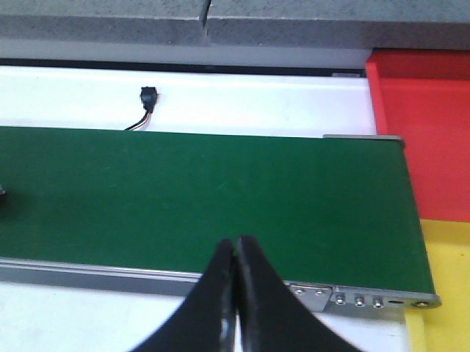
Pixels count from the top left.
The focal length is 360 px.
Question: how should u move the fingers to reach the yellow tray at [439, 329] (side, height, depth)
1. 175 millimeters to the left, 168 millimeters down, 141 millimeters forward
2. 175 millimeters to the right, 168 millimeters up, 141 millimeters forward
3. 175 millimeters to the right, 168 millimeters down, 141 millimeters forward
4. 175 millimeters to the left, 168 millimeters up, 141 millimeters forward
Answer: 3

